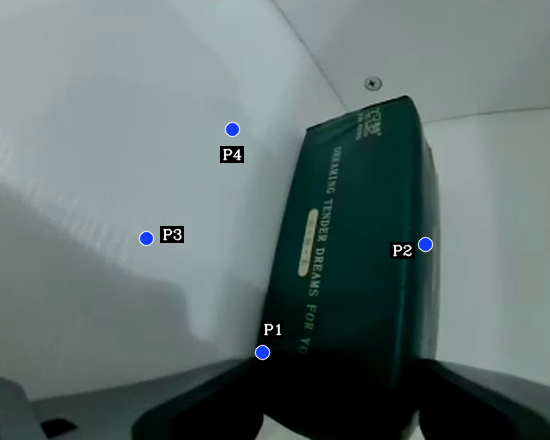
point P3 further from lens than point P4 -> no
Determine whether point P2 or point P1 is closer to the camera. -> point P2
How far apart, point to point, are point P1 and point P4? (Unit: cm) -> 10.9 cm
